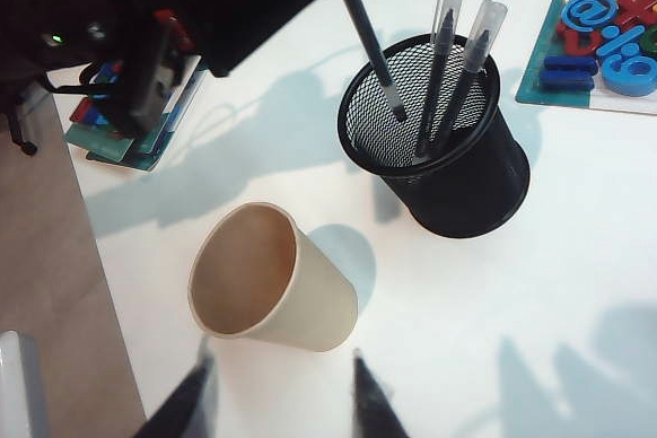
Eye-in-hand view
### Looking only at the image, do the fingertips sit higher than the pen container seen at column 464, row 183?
no

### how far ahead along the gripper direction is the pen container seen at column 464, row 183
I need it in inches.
6.7 inches

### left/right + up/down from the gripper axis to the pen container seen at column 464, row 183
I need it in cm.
right: 7.8 centimeters and down: 7.1 centimeters

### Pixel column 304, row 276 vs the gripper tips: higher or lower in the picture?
higher

